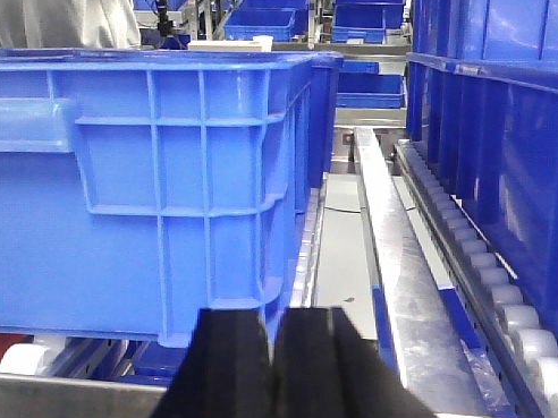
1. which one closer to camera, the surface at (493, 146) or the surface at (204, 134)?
the surface at (204, 134)
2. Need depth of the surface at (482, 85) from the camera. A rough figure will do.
approximately 57 cm
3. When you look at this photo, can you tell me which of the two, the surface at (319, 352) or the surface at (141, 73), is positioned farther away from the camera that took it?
the surface at (141, 73)
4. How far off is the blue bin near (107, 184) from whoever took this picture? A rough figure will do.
approximately 30 cm
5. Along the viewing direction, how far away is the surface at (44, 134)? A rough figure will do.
approximately 28 cm
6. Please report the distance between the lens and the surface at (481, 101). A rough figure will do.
approximately 58 cm
